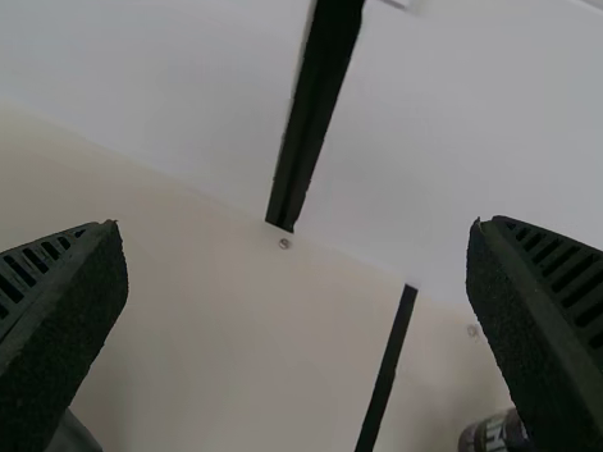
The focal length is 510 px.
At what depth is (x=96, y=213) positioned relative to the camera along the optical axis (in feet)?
2.012

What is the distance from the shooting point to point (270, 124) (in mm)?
509

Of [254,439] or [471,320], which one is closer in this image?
[254,439]

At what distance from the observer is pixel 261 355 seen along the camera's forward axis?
1.835 ft

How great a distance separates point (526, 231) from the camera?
0.103m

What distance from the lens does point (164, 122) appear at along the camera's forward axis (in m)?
0.571

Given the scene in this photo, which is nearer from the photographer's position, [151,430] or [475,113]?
[475,113]

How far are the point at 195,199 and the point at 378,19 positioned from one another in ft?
1.173

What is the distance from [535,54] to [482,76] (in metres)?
0.042

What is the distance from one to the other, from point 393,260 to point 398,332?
3.35 inches

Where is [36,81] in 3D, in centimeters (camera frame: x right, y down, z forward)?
(-31.3, -17.2, 60.3)

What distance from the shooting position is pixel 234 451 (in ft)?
1.659

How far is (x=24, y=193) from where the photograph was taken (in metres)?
0.610

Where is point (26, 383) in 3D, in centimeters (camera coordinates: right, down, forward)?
(-4.1, 2.3, 7.8)

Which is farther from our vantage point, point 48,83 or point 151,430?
point 48,83

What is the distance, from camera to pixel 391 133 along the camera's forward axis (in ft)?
1.491

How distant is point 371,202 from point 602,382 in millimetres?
478

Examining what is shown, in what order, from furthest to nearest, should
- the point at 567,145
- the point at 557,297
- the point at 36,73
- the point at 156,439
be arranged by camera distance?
the point at 36,73 > the point at 156,439 > the point at 567,145 > the point at 557,297

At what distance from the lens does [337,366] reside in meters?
0.566

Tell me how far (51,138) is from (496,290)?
67.4 cm

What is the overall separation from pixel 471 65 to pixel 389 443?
1.275 feet

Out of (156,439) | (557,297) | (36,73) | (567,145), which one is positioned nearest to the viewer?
(557,297)

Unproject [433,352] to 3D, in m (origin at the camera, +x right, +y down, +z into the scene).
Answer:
(0.157, 0.150, 0.595)
